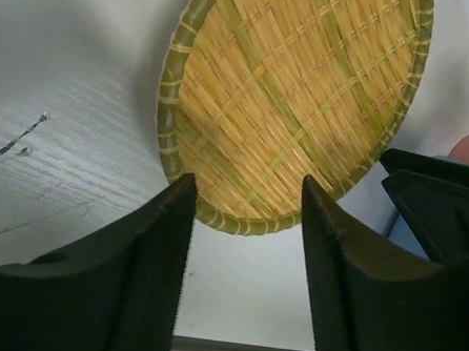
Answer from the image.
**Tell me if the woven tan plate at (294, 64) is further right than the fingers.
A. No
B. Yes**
B

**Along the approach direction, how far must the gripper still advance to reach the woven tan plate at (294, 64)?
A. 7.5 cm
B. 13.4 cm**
A

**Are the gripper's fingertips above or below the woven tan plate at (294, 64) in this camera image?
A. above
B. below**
B

